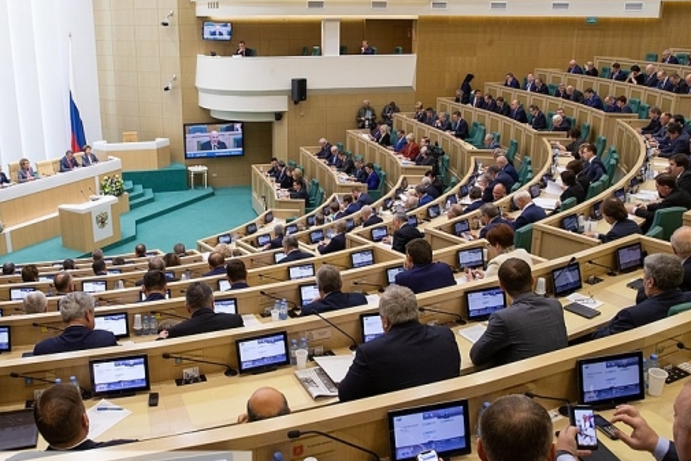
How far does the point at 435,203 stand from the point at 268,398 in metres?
6.64

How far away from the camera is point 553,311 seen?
359 cm

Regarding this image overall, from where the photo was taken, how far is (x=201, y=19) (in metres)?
16.5

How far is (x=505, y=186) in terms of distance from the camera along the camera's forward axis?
9.57m

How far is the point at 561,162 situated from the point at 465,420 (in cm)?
866

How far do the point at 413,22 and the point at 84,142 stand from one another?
9.64 metres

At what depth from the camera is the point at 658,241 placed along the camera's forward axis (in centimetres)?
565

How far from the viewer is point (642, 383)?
136 inches

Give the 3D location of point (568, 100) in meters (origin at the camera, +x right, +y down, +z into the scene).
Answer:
(4.58, -2.70, 13.33)

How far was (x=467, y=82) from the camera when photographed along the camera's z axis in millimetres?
16914

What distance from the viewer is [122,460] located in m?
2.34

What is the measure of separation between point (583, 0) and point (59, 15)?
14.0m

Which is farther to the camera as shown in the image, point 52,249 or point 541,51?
point 541,51

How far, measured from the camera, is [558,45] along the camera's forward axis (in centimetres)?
1817

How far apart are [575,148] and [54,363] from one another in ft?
31.2

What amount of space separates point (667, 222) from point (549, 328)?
3.86 metres

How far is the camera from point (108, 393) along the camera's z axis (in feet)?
12.2

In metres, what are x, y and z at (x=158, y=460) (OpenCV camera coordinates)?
(-0.72, 0.87, 2.39)

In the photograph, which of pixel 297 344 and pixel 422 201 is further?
pixel 422 201

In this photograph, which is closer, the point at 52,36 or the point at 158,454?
the point at 158,454

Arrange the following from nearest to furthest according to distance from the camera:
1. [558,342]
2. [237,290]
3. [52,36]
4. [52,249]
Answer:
1. [558,342]
2. [237,290]
3. [52,249]
4. [52,36]

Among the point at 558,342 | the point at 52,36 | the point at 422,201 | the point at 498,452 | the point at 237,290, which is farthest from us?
the point at 52,36

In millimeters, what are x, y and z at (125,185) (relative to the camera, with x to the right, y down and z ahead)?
(-5677, -1159, 15739)
